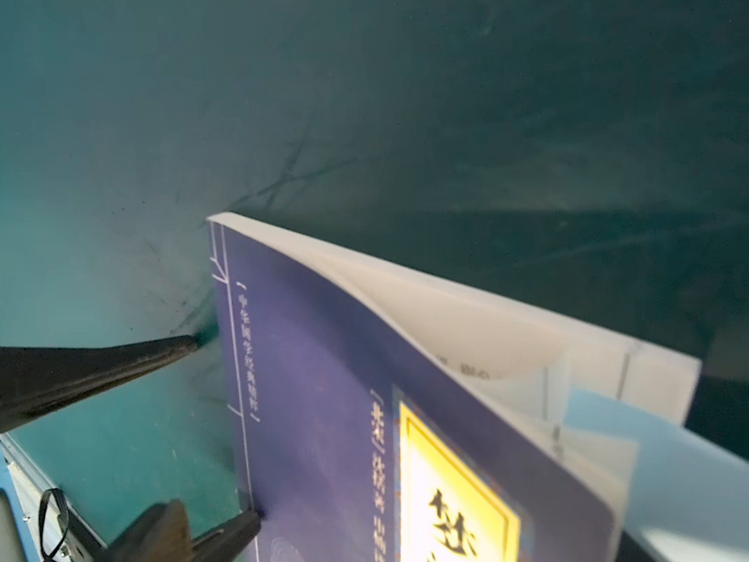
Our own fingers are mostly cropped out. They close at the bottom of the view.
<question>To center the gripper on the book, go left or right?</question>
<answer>right</answer>
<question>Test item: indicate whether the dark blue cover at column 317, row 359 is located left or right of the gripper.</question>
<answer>left</answer>
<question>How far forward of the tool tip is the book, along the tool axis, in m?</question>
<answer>0.011</answer>
